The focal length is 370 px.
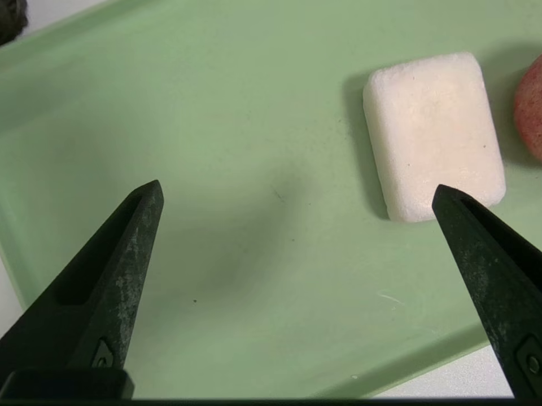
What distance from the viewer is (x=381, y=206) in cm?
21.5

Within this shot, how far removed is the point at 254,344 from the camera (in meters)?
0.21

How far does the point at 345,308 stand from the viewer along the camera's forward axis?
0.21 meters

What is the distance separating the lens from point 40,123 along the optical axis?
21.9cm

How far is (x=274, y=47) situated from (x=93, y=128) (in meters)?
0.12

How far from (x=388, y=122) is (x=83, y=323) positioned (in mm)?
168

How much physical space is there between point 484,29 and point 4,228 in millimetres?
311

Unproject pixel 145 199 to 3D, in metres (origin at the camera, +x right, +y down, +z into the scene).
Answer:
(-0.038, -0.001, 0.109)

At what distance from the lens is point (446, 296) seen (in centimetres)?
21.3

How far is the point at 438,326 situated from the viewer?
8.37 inches

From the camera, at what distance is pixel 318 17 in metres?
0.22

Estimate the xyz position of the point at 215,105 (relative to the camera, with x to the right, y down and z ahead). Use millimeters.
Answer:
(-33, -58, 218)

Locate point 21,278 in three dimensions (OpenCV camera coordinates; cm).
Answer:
(-14.7, 4.5, 21.2)

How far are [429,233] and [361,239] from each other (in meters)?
0.04

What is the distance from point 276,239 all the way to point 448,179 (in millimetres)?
99

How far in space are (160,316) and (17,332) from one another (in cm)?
15.5

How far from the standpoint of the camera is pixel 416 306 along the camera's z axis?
0.21 meters

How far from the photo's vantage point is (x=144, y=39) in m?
0.22
